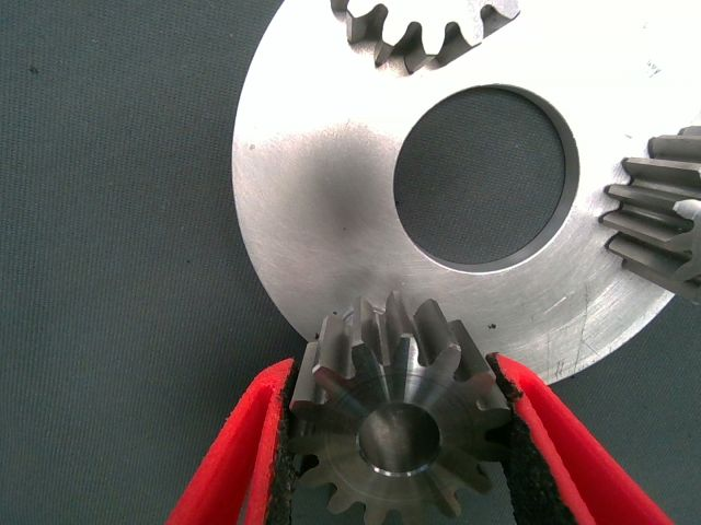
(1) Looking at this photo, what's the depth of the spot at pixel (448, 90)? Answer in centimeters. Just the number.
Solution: 10.2
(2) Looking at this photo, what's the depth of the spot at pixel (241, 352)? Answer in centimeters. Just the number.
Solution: 12.8
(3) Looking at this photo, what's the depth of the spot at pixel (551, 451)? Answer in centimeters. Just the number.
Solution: 6.7
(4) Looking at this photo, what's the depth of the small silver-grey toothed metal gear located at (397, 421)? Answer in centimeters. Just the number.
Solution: 8.0
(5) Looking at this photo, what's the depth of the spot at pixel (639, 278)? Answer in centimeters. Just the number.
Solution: 11.7
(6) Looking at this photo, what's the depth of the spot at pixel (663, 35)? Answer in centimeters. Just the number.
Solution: 9.8
